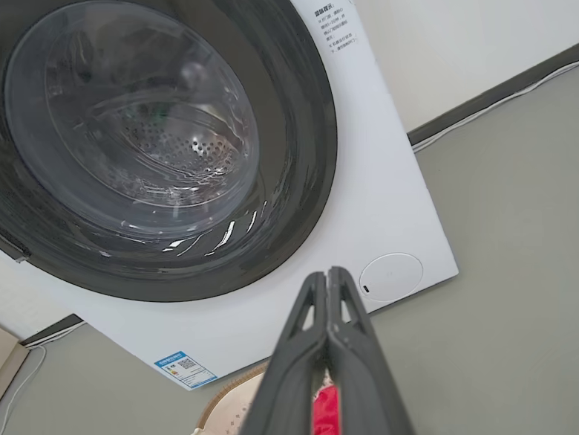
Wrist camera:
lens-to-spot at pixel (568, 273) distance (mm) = 538
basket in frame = yes
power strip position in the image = not visible
